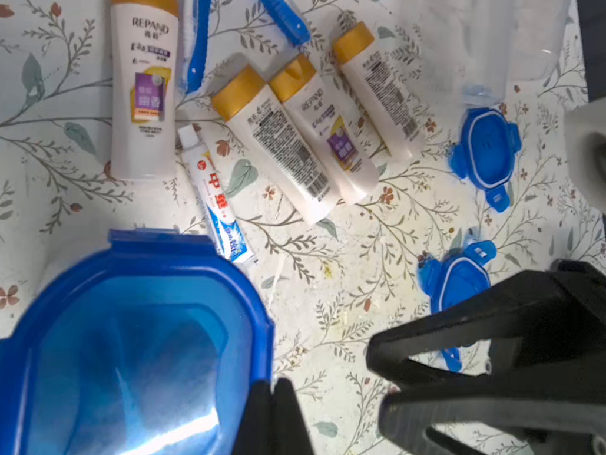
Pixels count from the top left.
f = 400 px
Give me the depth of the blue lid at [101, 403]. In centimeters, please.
Its depth is about 10.8 cm.
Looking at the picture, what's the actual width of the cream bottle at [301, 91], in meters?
0.034 m wide.
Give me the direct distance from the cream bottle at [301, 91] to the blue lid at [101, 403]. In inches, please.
Around 9.1 in.
